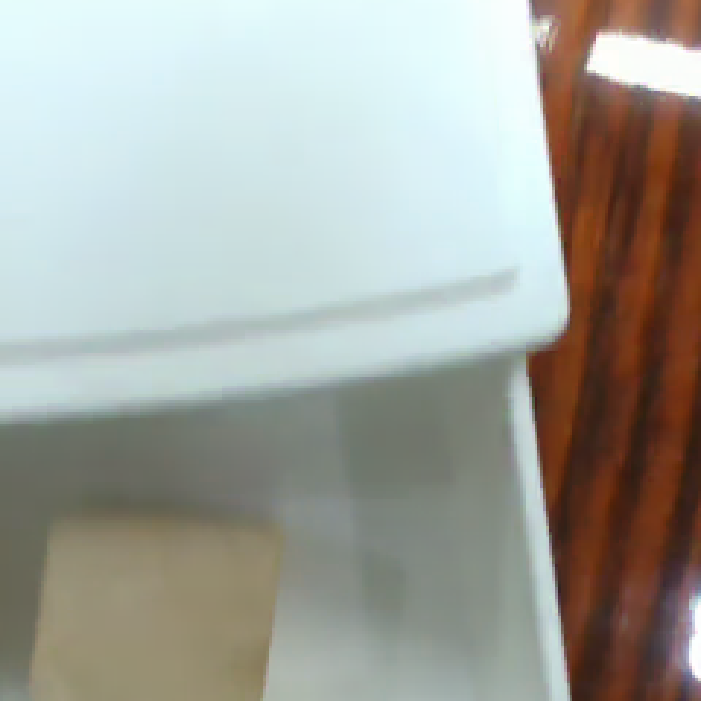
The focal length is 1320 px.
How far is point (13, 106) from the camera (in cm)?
28.9
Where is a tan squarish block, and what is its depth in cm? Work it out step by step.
Location: (159, 585)
Edges: (40, 625), (266, 652)
Apparent span = √((266 - 40)² + (652 - 625)²) = 228 px
True span ≈ 5.5 cm
Distance from the camera = focal length × true span / apparent span = 1320 × 5.5 / 228 = 31.8 cm
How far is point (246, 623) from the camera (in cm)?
31.6
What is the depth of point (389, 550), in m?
0.375
